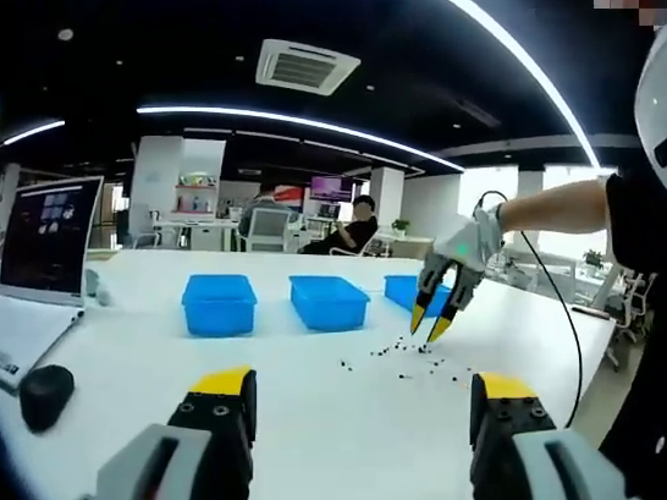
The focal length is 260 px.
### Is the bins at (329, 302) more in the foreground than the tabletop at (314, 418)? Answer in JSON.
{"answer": false}

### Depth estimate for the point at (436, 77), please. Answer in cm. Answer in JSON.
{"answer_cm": 210.6}

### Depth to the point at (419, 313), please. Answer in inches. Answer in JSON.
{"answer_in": 13.9}

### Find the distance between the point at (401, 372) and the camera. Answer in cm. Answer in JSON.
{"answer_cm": 30.0}

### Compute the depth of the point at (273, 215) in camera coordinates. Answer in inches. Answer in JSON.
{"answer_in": 108.8}

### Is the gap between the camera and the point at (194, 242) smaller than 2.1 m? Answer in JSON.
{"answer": false}

